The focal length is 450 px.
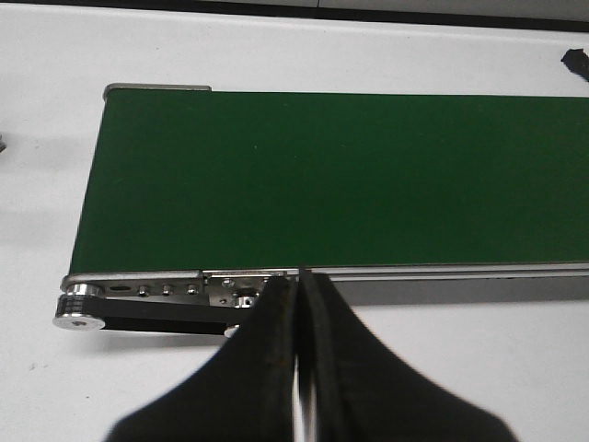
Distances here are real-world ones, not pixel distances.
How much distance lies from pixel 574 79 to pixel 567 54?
0.106 feet

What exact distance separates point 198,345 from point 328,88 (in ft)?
0.921

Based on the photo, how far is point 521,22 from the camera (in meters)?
0.552

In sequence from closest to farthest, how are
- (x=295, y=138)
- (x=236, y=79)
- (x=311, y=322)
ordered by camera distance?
(x=311, y=322) < (x=295, y=138) < (x=236, y=79)

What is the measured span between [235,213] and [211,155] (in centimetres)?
5.1

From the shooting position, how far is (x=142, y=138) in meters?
0.326

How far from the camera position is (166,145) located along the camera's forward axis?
0.325 meters

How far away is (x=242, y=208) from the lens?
0.994 ft

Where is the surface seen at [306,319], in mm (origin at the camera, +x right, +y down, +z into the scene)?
(3, 27, 102)

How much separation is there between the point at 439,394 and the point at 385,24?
523mm

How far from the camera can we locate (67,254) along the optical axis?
1.136ft

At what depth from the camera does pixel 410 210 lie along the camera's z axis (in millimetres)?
313

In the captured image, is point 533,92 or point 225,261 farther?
point 533,92

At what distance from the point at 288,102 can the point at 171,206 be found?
0.125 metres

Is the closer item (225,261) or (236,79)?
(225,261)

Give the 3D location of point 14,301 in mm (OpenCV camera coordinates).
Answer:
(-200, 72, 324)

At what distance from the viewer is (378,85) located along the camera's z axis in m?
0.475

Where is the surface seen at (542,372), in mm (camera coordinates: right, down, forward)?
(180, 125, 331)

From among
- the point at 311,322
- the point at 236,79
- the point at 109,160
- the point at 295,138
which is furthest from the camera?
the point at 236,79

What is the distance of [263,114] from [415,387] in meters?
0.297

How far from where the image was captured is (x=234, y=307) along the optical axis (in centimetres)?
30.7

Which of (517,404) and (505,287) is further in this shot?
(505,287)

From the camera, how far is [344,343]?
0.083 meters
